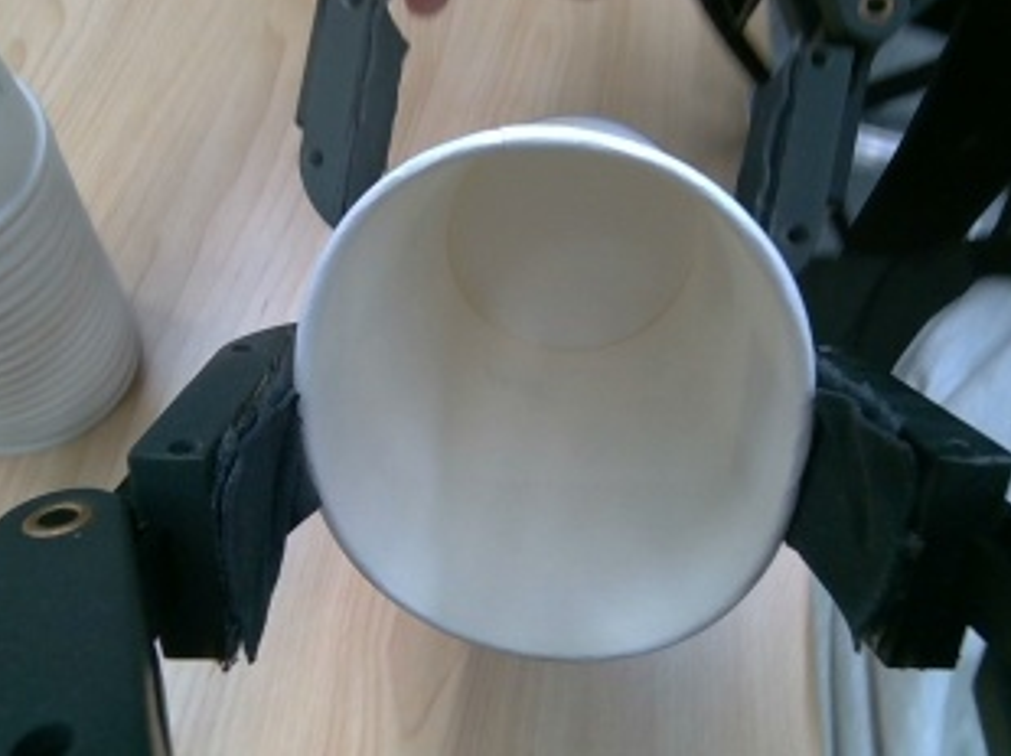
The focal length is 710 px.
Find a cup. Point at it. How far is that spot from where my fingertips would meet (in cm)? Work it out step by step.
Where the fingertips would meet: pixel (519, 378), depth ≈ 11.2 cm
Cup: pixel (556, 340), depth ≈ 16.4 cm
Ahead = object depth - fingertip depth = 16.4 - 11.2 = 5.2 cm
Right of the fingertips ≈ 1.3 cm
Down from the fingertips ≈ -0.8 cm
Distance = √(ahead² + right² + down²) = √(5.2² + 1.3² + (-0.8)²) = 5.4 cm
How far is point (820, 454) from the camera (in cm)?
8.6
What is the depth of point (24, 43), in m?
0.308
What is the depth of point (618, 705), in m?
0.214
